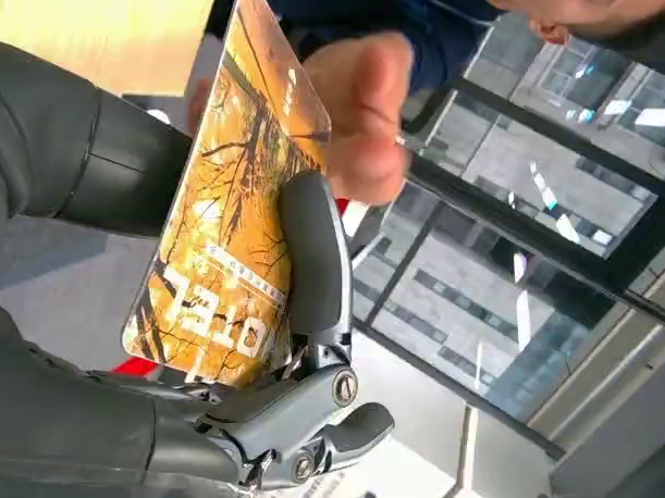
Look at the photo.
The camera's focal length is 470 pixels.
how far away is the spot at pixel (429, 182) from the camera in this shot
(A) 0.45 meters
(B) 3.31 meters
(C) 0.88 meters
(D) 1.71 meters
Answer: B
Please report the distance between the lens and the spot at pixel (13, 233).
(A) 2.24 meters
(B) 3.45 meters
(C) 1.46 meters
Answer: C
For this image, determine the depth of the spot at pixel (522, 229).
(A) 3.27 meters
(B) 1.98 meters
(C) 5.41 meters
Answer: A
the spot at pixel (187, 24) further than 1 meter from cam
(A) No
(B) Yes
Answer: A
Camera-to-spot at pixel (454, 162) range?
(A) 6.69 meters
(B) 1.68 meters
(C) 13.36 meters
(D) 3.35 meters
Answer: D
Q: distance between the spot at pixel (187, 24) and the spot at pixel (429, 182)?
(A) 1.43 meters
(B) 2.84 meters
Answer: B
